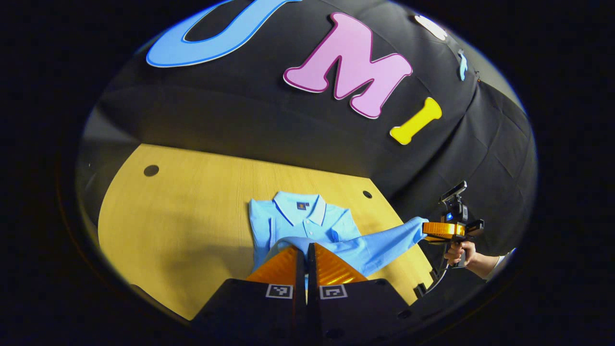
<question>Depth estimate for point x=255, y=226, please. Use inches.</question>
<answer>12.5 in</answer>
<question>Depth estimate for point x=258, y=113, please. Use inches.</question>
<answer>13.2 in</answer>
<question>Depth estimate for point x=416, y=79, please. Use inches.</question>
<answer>12.6 in</answer>
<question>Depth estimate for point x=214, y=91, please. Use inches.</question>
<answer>9.5 in</answer>
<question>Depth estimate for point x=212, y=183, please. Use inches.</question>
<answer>14.9 in</answer>
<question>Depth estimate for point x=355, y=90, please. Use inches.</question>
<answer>13.2 in</answer>
